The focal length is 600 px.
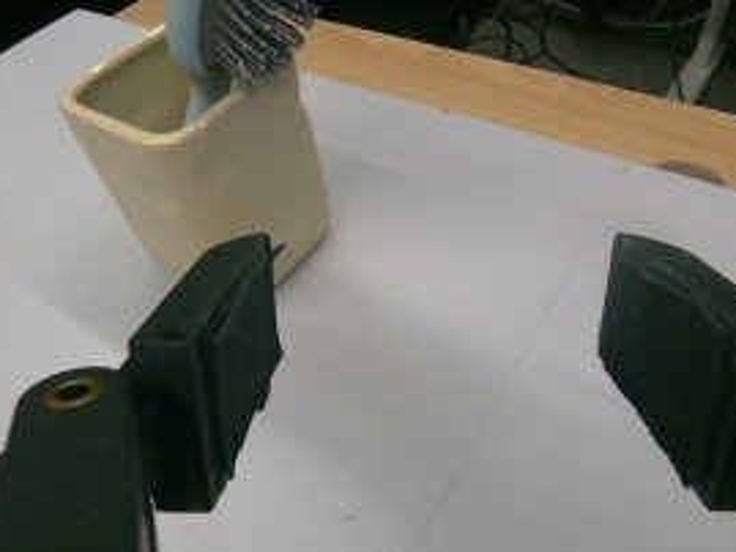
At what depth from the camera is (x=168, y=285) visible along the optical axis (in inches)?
12.54

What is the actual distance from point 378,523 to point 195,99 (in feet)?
0.607

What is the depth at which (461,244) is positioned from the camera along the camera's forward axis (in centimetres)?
30.9

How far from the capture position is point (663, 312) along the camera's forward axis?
0.085m

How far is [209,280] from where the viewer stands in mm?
90

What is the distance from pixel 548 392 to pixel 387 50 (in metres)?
0.334

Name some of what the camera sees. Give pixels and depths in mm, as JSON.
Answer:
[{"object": "cup", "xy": [203, 159], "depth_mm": 229}]

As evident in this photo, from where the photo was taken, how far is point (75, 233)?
356 millimetres

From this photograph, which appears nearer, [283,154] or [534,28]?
[283,154]

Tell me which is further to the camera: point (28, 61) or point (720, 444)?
point (28, 61)

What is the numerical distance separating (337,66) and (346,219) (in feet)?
0.645

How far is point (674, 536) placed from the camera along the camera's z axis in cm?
20.7

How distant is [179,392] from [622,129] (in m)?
0.378

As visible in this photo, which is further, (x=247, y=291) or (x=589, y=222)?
(x=589, y=222)

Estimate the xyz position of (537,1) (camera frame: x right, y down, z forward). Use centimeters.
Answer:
(51.6, -83.5, 175.9)

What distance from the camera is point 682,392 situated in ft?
0.267

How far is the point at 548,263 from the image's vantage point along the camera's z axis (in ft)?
0.961

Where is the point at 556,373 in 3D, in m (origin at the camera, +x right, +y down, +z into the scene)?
(0.082, 0.042, 0.254)
